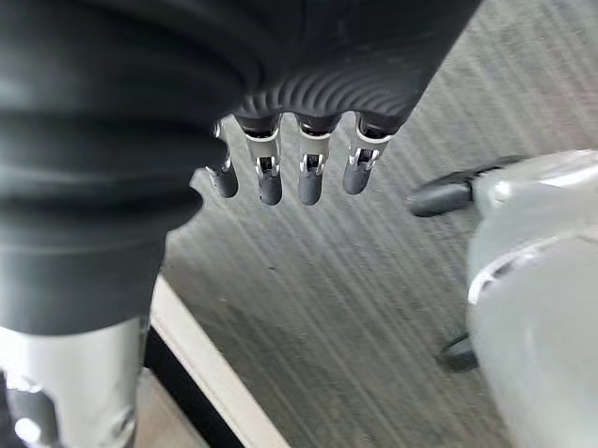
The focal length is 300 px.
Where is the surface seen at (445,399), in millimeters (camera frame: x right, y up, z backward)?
(352, -425, -714)

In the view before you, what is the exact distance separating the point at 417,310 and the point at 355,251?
0.630 ft

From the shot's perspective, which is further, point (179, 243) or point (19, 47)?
point (179, 243)

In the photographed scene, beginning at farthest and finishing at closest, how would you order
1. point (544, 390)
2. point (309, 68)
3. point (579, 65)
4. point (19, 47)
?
1. point (579, 65)
2. point (544, 390)
3. point (309, 68)
4. point (19, 47)

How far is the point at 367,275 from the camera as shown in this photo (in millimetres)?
694

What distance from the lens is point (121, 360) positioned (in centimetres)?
5.9

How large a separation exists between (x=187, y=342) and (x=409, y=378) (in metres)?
0.572

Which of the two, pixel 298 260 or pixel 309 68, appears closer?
pixel 309 68

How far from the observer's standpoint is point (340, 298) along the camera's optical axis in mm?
731

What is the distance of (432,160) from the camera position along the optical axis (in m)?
0.595

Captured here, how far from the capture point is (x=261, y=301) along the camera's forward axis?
2.653 feet

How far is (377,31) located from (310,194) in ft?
0.422

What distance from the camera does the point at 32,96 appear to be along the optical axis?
3.7 centimetres

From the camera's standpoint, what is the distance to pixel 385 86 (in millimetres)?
82

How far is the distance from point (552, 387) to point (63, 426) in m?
0.206

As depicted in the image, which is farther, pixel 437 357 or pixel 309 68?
pixel 437 357

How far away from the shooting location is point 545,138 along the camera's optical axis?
533 millimetres

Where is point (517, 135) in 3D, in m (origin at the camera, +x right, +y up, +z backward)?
(0.381, 0.153, -0.545)

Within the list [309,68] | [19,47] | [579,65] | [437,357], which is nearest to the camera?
[19,47]

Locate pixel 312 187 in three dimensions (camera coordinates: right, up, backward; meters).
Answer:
(0.008, 0.022, -0.184)

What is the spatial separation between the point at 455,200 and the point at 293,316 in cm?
47.7

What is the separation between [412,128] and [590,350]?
1.687ft

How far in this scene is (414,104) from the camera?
98mm
